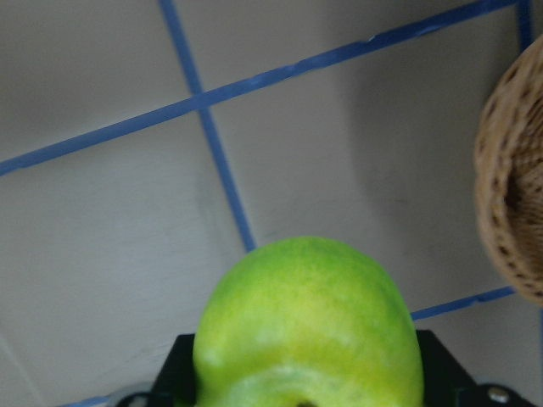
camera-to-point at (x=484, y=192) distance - 25 cm.
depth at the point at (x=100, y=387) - 38 cm.
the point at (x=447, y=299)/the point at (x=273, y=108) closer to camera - The point at (x=273, y=108).
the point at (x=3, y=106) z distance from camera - 29 cm.
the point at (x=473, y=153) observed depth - 31 cm.
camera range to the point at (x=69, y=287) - 34 cm.
